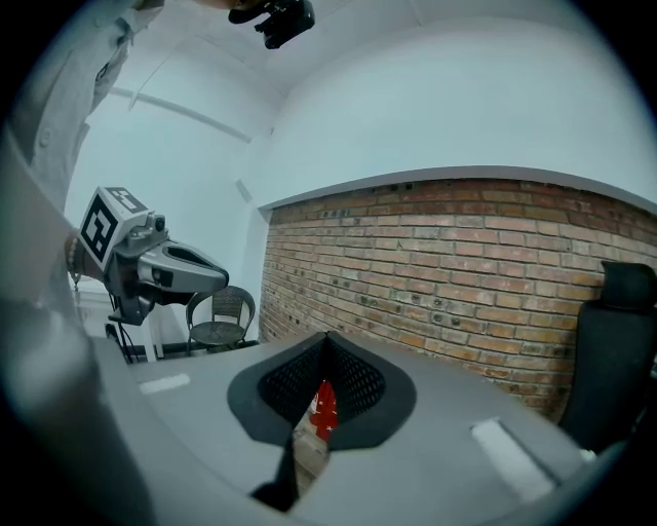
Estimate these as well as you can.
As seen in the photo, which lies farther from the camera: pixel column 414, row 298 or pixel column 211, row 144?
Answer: pixel column 211, row 144
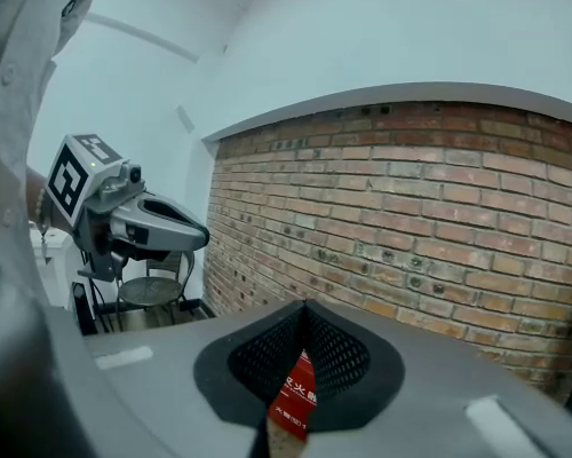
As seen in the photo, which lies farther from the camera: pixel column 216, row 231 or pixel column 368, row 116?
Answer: pixel column 216, row 231
